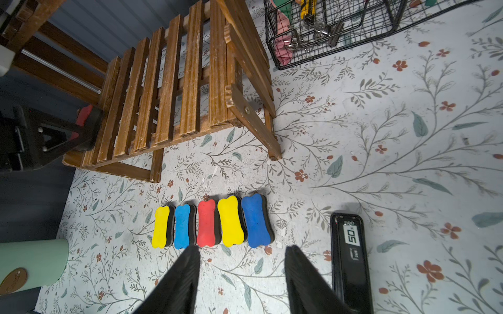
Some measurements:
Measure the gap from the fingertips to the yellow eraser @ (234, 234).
That's about 0.194 m.

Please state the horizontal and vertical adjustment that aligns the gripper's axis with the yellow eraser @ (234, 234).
Go 0.015 m left and 0.141 m down.

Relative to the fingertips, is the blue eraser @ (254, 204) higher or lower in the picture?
The blue eraser @ (254, 204) is higher in the picture.

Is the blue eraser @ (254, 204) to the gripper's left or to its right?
That's right.

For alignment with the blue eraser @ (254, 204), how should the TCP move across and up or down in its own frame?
Go 0.015 m right and 0.101 m down.

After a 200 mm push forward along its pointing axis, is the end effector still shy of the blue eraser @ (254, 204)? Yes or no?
No

